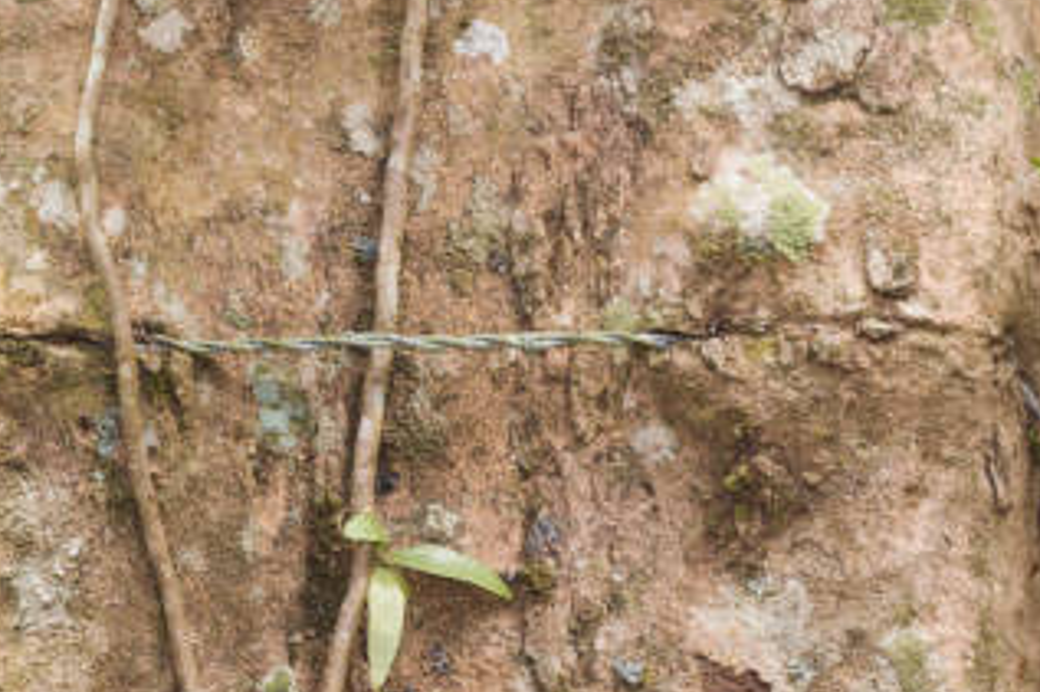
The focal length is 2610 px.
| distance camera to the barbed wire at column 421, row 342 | 878 mm |
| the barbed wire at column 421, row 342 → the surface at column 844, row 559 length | 159 mm |
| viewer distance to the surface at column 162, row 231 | 897 mm |
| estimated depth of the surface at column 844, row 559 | 873 mm |
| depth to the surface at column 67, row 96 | 898 mm |
